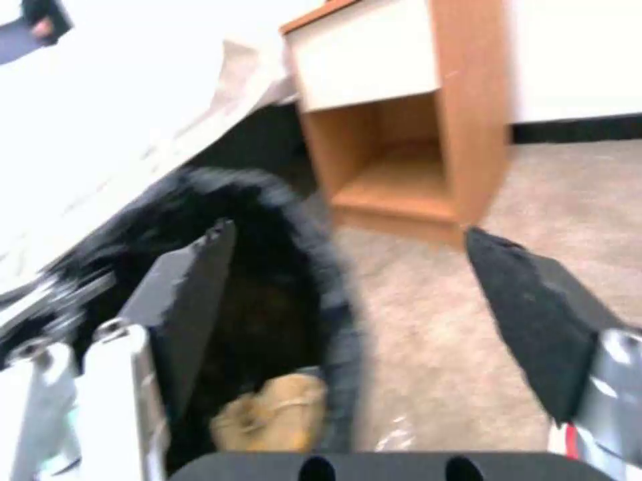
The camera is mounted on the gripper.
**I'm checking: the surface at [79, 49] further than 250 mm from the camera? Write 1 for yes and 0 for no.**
1

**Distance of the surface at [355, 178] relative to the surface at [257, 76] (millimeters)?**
380 mm.

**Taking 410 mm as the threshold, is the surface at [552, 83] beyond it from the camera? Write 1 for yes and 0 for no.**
1

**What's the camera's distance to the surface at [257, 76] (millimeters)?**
742 mm.

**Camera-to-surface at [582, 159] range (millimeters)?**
769 mm.

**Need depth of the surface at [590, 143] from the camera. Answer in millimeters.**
796 mm.

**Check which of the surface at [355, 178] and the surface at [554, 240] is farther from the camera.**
The surface at [355, 178].

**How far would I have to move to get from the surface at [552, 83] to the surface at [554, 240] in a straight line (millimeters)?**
354 mm.

